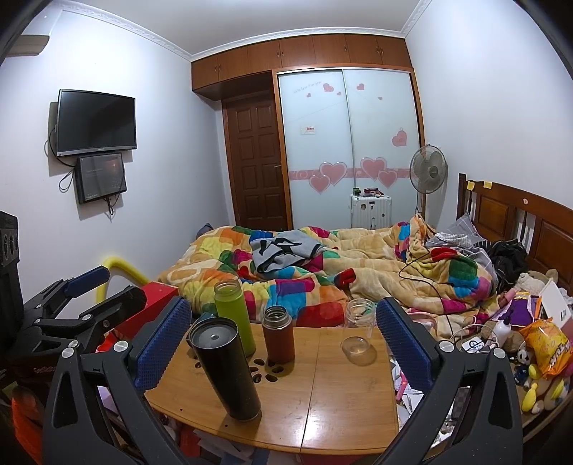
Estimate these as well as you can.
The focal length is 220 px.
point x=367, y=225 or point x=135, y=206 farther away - Point x=367, y=225.
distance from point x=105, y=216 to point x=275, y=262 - 1.22 metres.
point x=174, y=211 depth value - 1.98 metres.
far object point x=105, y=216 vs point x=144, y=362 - Point x=105, y=216.
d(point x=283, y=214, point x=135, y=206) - 1.96 metres.
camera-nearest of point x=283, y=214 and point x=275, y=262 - Point x=275, y=262.
